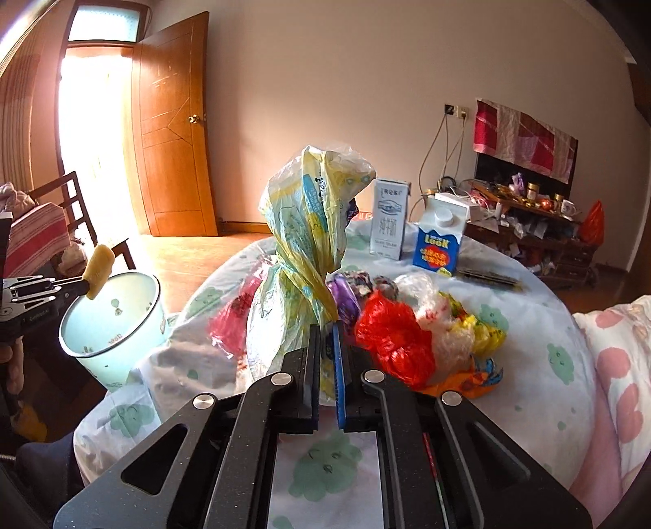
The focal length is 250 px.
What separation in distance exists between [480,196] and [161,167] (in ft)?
7.78

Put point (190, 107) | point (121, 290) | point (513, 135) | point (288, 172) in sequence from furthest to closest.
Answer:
point (190, 107) > point (513, 135) > point (121, 290) > point (288, 172)

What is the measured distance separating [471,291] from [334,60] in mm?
1675

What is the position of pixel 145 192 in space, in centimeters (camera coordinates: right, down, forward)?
(-158.3, -67.3, 178.2)

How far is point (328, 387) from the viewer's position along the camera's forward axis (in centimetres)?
11.2

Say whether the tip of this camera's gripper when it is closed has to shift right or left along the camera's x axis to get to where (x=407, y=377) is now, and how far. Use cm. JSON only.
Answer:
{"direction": "right", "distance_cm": 6.5}

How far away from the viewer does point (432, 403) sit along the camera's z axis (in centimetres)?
6.4

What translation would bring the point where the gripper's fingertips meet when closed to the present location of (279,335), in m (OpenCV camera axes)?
(-0.020, -0.005, -0.018)

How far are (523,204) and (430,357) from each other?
1.46 metres

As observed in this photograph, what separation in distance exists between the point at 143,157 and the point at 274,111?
1.21m

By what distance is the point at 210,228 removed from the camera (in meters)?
1.90

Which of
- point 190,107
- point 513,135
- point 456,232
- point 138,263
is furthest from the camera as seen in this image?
point 138,263

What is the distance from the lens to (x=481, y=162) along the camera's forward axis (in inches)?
50.79

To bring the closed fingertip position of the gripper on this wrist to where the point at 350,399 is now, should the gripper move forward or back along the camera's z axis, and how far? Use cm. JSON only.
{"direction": "back", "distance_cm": 6.2}

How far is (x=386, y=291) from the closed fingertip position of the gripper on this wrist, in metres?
0.20

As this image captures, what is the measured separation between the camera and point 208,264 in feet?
5.17

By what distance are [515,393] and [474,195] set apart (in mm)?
1587

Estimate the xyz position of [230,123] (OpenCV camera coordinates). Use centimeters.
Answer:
(-67.5, -105.7, 155.0)

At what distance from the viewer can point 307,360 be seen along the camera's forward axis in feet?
0.28

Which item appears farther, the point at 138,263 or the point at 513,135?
the point at 138,263

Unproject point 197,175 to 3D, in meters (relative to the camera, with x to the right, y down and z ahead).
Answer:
(-0.956, -0.698, 1.667)

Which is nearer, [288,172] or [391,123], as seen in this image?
[288,172]

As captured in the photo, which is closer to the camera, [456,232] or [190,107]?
[456,232]

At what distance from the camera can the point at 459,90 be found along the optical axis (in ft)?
3.86

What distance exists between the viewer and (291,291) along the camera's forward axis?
0.11m

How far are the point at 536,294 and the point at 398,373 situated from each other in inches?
12.66

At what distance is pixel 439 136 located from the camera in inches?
54.39
